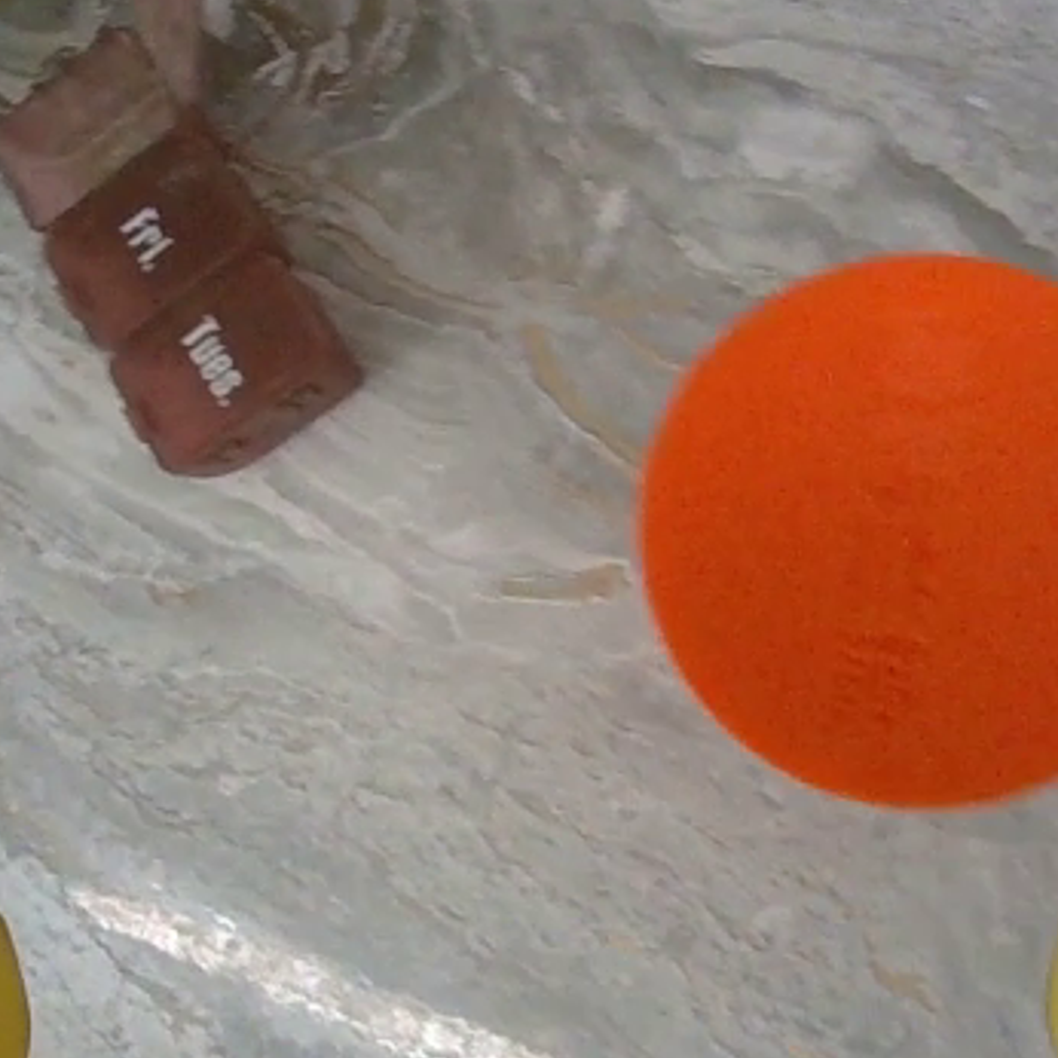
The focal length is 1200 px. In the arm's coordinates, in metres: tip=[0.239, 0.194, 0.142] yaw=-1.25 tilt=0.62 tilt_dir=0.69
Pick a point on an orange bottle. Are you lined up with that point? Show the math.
Orange bottle: pixel (928, 527)
Spot straight below the gripper: (710, 788)
Gap right in the picture ~ 0.033 m
Gap up in the picture ~ 0.034 m
Picture right, in the arm's axes = (cos(yaw), sin(yaw)) = (cos(-1.25), sin(-1.25)) = (0.315, -0.949)
Picture up, in the arm's axes = (-sin(yaw), cos(yaw)) = (0.949, 0.315)
Move = gap right * picture right + gap up * picture up = 0.033 * (0.315, -0.949) + 0.034 * (0.949, 0.315) = (0.043, -0.021) m
New position = tip + move = (0.239, 0.194) + (0.043, -0.021) = (0.282, 0.173) m
Distance to move = sqrt(0.043**2 + (-0.021)**2) = 0.048 m
Lined up (within 0.02 m)? 0.048 >= 0.02, so no
